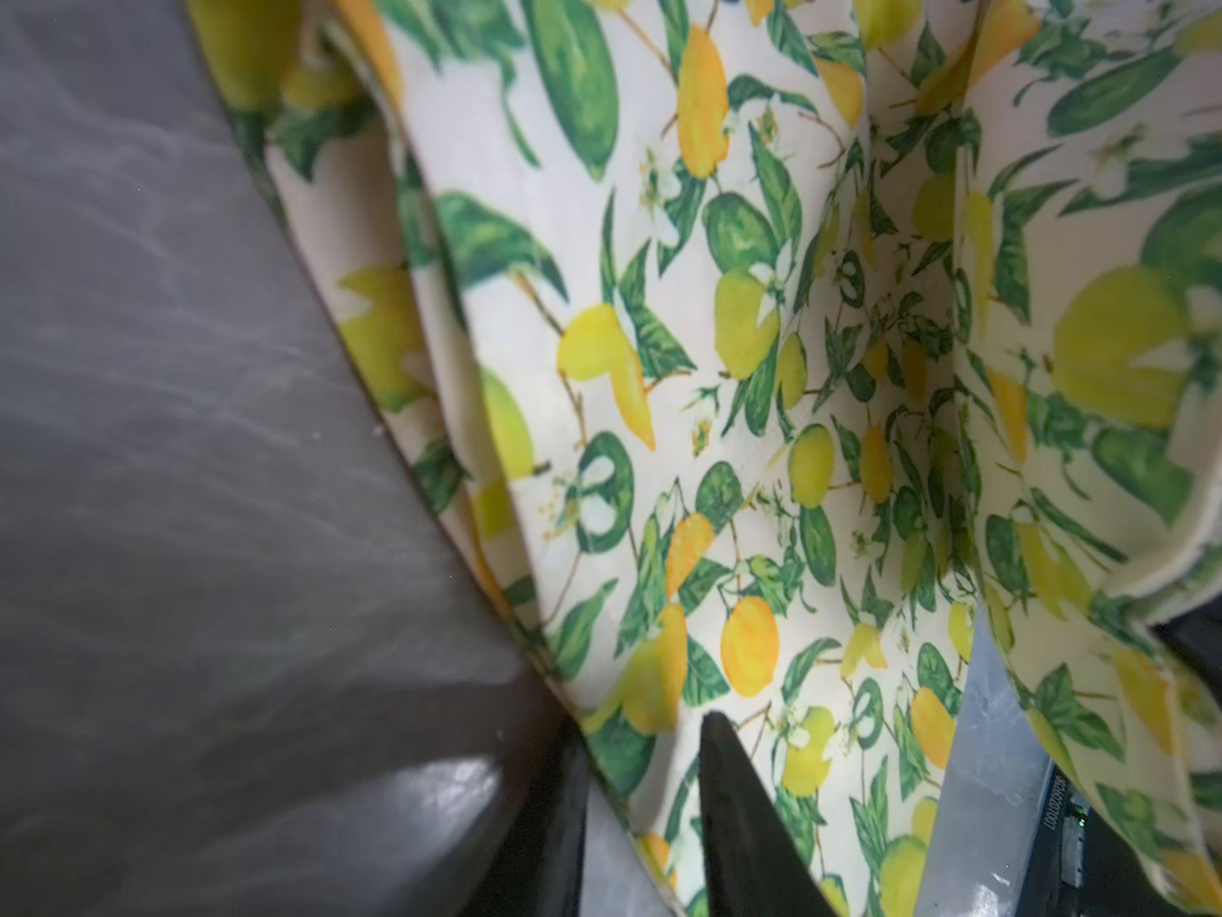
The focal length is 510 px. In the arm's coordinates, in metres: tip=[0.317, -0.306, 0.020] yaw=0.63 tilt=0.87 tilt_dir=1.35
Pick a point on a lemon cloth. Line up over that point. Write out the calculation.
Lemon cloth: at (839, 316)
Spot straight below the gripper: (642, 746)
Gap right in the image ≈ 0.065 m
Gap up in the image ≈ 0.087 m
Image right, in the arm's axes = (cos(yaw), sin(yaw)) = (cos(0.63), sin(0.63)) = (0.808, 0.589)
Image up, in the arm's axes = (-sin(yaw), cos(yaw)) = (-0.589, 0.808)
Move = gap right * image right + gap up * image up = 0.065 * (0.808, 0.589) + 0.087 * (-0.589, 0.808) = (0.001, 0.109) m
New position = tip + move = (0.317, -0.306) + (0.001, 0.109) = (0.318, -0.197) m
Length of the move = sqrt(0.001^2 + 0.109^2) = 0.109 m
Lined up already (within 0.02 m)? 0.109 >= 0.02, so no
